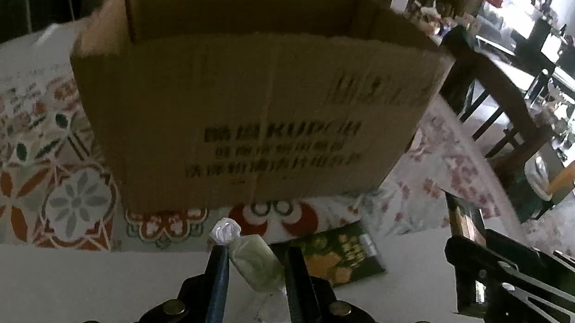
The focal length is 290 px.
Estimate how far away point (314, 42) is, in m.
0.12
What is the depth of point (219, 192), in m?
0.21
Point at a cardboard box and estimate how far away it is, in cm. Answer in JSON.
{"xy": [219, 90], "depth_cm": 13.8}
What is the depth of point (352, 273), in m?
0.20
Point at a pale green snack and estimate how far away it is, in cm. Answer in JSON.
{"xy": [250, 253], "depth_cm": 11.9}
